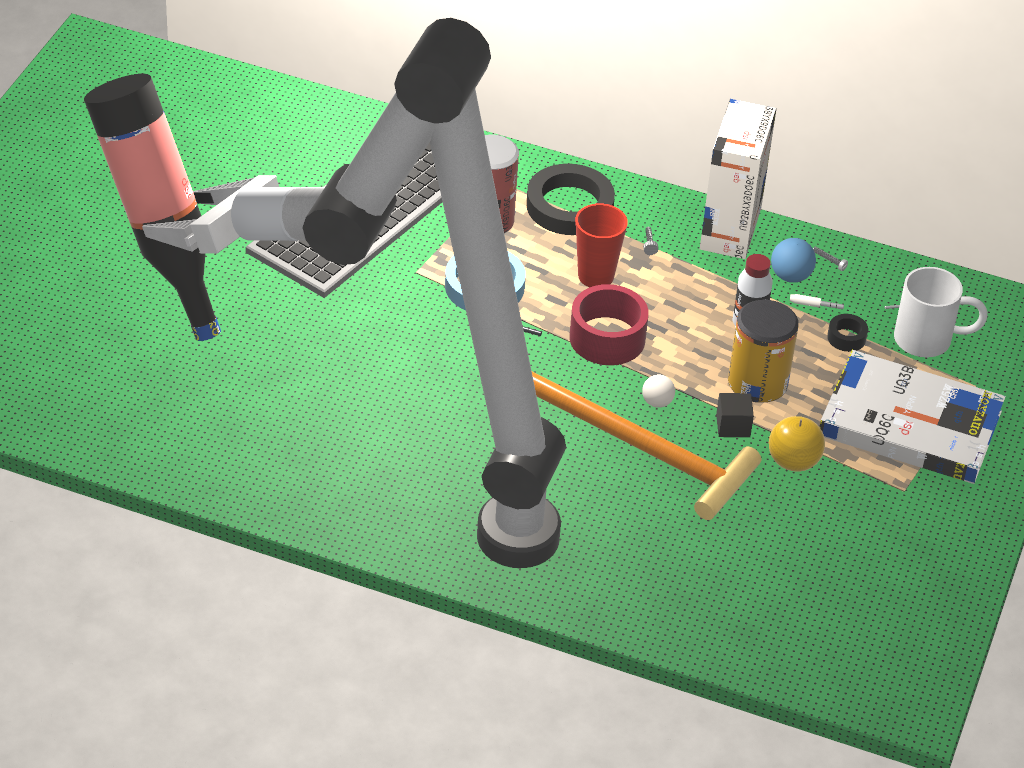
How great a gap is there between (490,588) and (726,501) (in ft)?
1.003

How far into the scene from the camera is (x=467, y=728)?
377.8 cm

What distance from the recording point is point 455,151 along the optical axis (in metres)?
2.724

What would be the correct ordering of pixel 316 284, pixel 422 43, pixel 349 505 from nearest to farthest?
pixel 422 43
pixel 349 505
pixel 316 284

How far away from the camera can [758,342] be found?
3.229 m

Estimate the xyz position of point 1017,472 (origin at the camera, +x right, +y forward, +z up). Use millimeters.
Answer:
(603, 3244, -106)

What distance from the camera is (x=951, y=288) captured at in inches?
132.57

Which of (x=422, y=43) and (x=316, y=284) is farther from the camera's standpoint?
(x=316, y=284)

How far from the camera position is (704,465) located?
3192 mm

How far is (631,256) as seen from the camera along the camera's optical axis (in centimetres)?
347.8

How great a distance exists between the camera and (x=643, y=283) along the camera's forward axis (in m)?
3.443

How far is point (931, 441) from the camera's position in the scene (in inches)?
127.36

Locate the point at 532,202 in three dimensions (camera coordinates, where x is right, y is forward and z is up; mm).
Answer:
(26, 3506, 234)

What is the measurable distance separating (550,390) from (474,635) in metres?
0.727

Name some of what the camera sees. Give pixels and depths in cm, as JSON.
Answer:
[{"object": "bolt", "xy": [650, 244], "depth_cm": 346.8}, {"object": "ball", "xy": [793, 260], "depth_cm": 342.1}]

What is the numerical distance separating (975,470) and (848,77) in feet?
2.488

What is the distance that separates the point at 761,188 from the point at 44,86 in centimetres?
97.8
